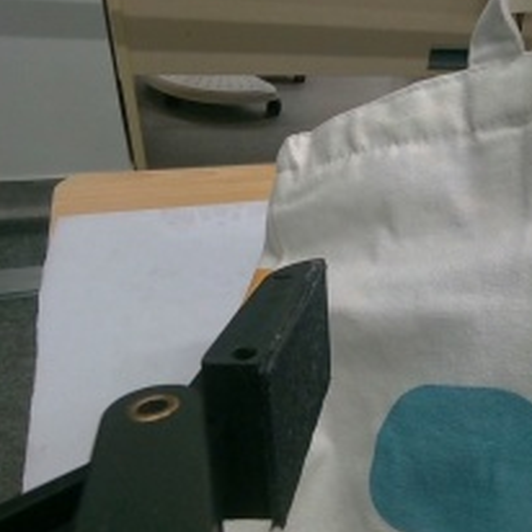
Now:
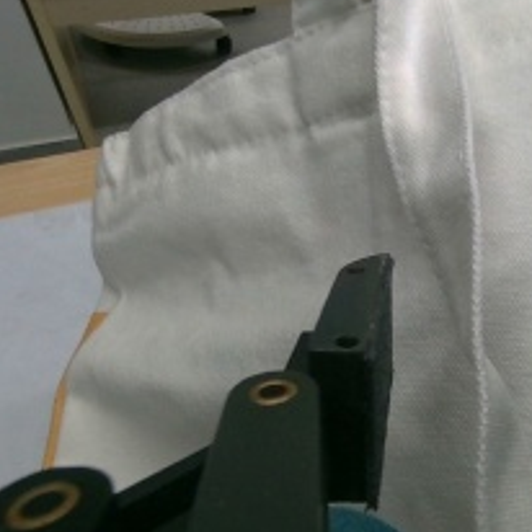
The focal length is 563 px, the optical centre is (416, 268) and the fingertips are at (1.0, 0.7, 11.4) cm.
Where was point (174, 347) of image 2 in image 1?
[346, 287]
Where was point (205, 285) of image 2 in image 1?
[369, 245]
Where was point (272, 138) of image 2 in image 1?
[443, 137]
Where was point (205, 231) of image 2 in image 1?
[379, 202]
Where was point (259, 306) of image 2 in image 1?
[420, 259]
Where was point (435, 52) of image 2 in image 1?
out of view
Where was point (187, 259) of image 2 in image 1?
[355, 225]
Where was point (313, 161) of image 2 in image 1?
[476, 155]
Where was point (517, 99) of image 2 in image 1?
out of view
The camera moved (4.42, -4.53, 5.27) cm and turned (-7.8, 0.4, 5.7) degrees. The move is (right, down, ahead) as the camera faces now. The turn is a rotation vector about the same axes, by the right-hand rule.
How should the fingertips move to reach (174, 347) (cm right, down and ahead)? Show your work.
Same point in image 1: (346, 287)
Lens distortion: small
Corrected for the turn = (346, 287) rotated by (7.8, -0.4, -5.7) degrees = (340, 217)
Shift in x = 340 - 174 = 166 px
Pixels from centre = 340 - 416 = -76 px
Depth = (focal length · move right - pixels from centre · move ahead) / shift = (563 · 4.42 - (-76) · 5.27) / 166 = (2488.46 - (-400.52)) / 166 = 2888.98 / 166 = 17.4 cm
Right of the camera = (x - centre x) · depth / focal length = (174 - 416) · 17.4 / 563 = -7.5 cm
Down from the camera = (y - centre y) · depth / focal length = (347 - 268) · 17.4 / 563 = 2.4 cm
From the fingertips = (right, down, depth) - fingertips = (-7.5, 2.4, 17.4) - (1.0, 0.7, 11.4) = (-8.5, 1.7, 6.0) cm
Between the fingers? no
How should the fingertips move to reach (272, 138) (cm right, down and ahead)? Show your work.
Same point in image 1: (443, 137)
Lens distortion: small
Corrected for the turn = (443, 137) rotated by (7.8, -0.4, -5.7) degrees = (423, 51)
Shift in x = 423 - 272 = 151 px
Pixels from centre = 423 - 416 = 7 px
Depth = (focal length · move right - pixels from centre · move ahead) / shift = (563 · 4.42 - 7 · 5.27) / 151 = (2488.46 - 36.89) / 151 = 2451.57 / 151 = 16.2 cm
Right of the camera = (x - centre x) · depth / focal length = (272 - 416) · 16.2 / 563 = -4.1 cm
Down from the camera = (y - centre y) · depth / focal length = (138 - 268) · 16.2 / 563 = -3.7 cm
From the fingertips = (right, down, depth) - fingertips = (-4.1, -3.7, 16.2) - (1.0, 0.7, 11.4) = (-5.1, -4.4, 4.8) cm
Between the fingers? no
